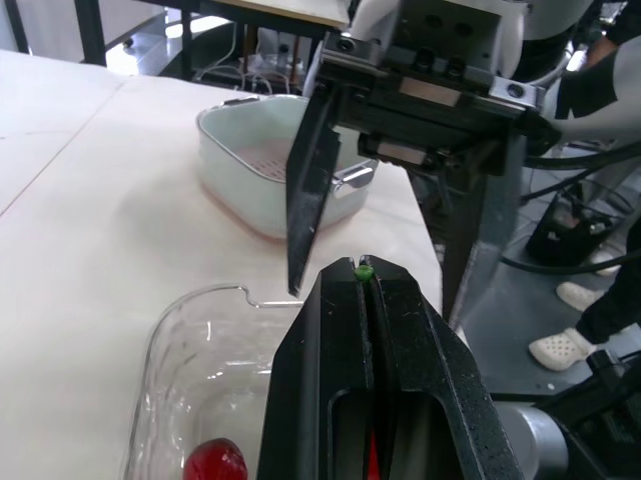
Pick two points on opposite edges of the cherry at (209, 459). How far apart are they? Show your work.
Real size ≈ 2.7 cm
Endpoints: (188, 459), (242, 459)
Apparent size = 242 - 188 = 54 px
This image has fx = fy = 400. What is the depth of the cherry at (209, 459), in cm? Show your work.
Distance from the camera = focal length × real size / apparent size = 400 × 2.7 / 54 = 20.0 cm
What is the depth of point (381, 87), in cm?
13.2
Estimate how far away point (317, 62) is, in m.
0.134
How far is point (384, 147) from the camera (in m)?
0.161
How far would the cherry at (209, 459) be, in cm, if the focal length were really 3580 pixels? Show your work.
Distance from the camera = focal length × real size / apparent size = 3580 × 2.7 / 54 = 179.0 cm
